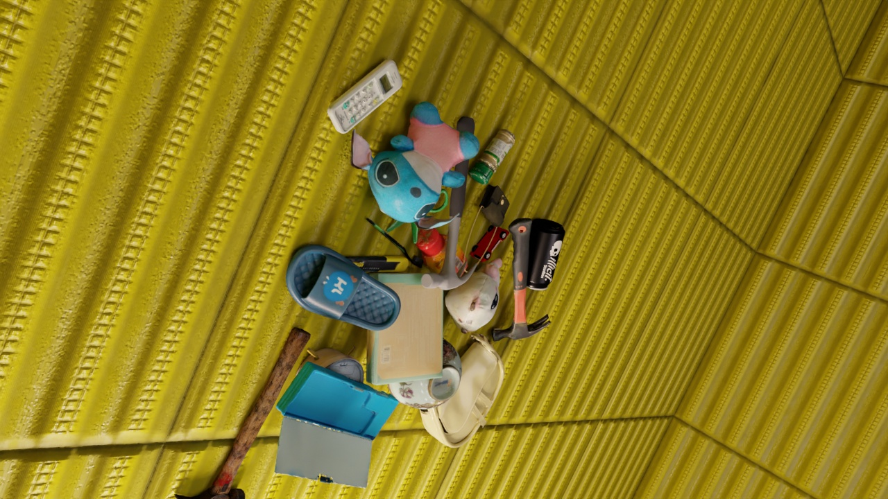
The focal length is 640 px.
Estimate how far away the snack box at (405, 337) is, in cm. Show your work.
Endpoints: (405, 273), (405, 381)
Real span ≈ 19.4 cm
Span in pixels = 381 − 273 = 108 px
Depth = focal length × real span / span in pixels = 640 × 19.4 / 108 = 115.0 cm
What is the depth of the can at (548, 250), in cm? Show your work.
Endpoints: (549, 219), (540, 290)
Real span ≈ 15.9 cm
Span in pixels = √((549 − 540)² + (290 − 219)²) = 72 px
Depth = focal length × real span / span in pixels = 640 × 15.9 / 72 = 141.3 cm
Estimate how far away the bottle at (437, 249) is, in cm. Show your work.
Endpoints: (419, 251), (464, 251)
Real span ≈ 8.4 cm
Span in pixels = 464 − 419 = 45 px
Depth = focal length × real span / span in pixels = 640 × 8.4 / 45 = 119.5 cm
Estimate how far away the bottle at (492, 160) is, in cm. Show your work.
Endpoints: (508, 130), (475, 181)
Real span ≈ 11.5 cm
Span in pixels = √((508 − 475)² + (181 − 130)²) = 61 px
Depth = focal length × real span / span in pixels = 640 × 11.5 / 61 = 120.7 cm
